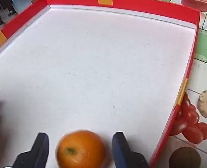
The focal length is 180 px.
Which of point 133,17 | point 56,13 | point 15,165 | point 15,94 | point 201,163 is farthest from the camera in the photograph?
point 56,13

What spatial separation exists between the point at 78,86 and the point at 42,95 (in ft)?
0.127

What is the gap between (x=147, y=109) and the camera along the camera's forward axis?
15.1 centimetres

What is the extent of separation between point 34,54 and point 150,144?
180 mm

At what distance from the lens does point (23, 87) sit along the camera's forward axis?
193 mm

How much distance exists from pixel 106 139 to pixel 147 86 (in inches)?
2.43

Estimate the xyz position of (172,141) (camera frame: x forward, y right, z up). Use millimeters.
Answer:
(132, 56, -45)

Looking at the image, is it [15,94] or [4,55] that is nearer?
[15,94]

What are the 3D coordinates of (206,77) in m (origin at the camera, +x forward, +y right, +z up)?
(0.163, 0.104, 0.008)

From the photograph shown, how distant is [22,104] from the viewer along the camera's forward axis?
177 mm

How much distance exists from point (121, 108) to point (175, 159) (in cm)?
6.3

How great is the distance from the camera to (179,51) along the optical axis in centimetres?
18.5

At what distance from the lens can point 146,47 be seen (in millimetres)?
197

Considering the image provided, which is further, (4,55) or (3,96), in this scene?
(4,55)

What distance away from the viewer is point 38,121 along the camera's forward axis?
0.161 metres

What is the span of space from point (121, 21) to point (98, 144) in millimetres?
175

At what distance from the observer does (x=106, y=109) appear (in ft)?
0.516

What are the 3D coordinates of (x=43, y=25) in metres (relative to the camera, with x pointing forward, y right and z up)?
(0.274, -0.095, 0.096)

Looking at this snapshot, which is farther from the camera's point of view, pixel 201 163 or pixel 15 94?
pixel 15 94

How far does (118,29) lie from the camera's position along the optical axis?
0.742 feet

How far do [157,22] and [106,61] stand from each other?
0.305ft

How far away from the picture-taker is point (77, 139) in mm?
113

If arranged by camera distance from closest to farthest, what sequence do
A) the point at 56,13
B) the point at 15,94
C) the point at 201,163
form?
the point at 201,163 → the point at 15,94 → the point at 56,13
